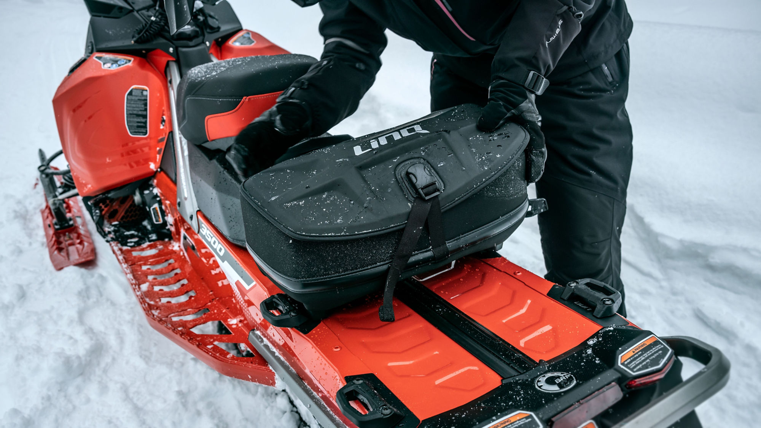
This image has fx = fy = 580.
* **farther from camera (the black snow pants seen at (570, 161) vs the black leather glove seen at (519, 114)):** The black snow pants
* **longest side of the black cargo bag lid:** 42.4 cm
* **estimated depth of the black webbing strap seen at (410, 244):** 85.3 cm
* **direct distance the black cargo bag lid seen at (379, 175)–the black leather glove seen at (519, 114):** 27.3 cm
